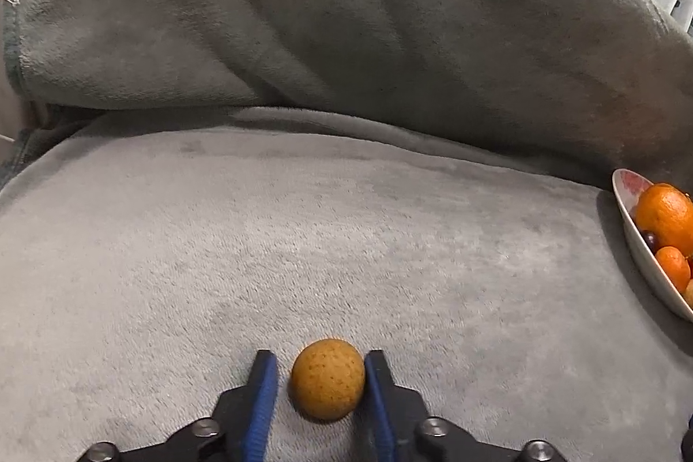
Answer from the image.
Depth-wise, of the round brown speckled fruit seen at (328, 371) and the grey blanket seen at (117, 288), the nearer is the round brown speckled fruit.
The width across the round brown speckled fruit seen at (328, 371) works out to 2.4 centimeters.
